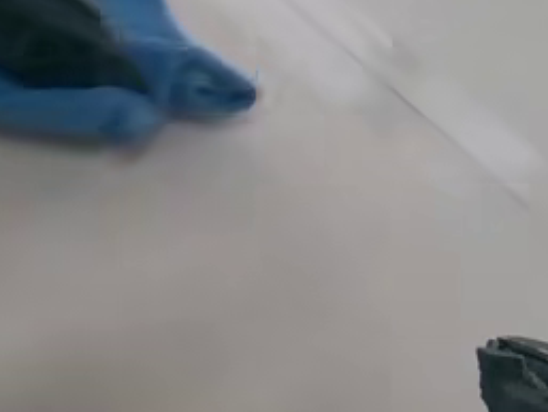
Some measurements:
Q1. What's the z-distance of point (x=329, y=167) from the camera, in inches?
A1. approximately 10.4 inches

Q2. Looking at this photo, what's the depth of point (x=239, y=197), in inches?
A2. approximately 9.3 inches

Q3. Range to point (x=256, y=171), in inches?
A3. approximately 9.8 inches

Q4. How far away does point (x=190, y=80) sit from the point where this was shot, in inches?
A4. approximately 9.6 inches

